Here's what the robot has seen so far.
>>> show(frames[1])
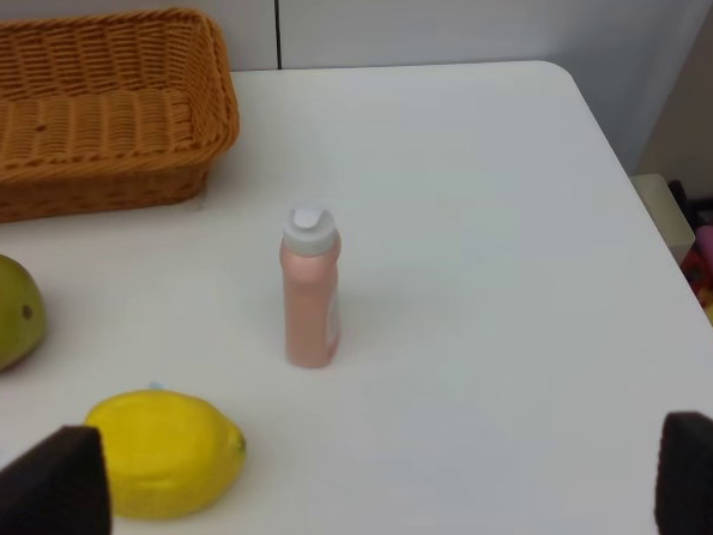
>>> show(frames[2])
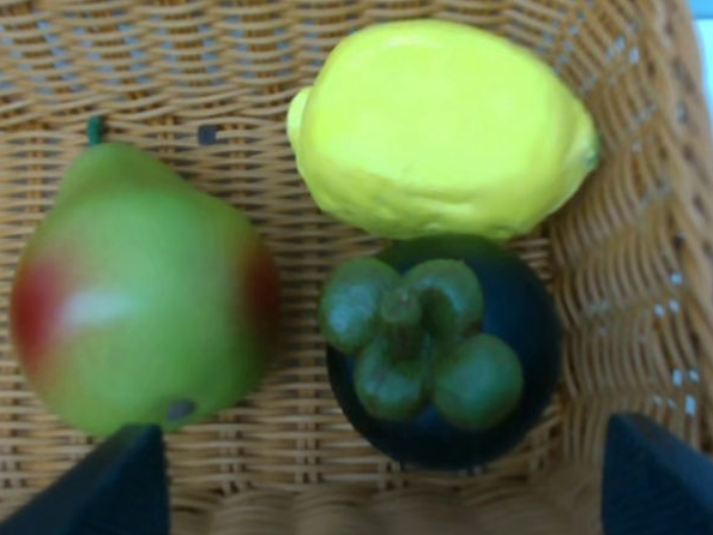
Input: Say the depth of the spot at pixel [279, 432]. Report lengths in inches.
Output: 9.6
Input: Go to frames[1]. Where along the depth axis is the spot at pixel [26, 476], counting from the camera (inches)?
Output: 3.8
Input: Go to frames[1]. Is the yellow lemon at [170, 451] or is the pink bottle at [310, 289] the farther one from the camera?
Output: pink bottle
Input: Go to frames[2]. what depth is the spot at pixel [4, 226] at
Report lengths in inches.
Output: 10.7
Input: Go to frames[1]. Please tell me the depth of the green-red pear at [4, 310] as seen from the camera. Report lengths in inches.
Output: 16.2
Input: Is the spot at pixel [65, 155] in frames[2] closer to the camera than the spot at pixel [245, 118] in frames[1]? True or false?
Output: true
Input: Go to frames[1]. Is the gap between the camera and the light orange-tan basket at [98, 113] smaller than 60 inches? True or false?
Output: true
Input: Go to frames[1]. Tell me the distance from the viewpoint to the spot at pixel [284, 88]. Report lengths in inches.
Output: 25.5
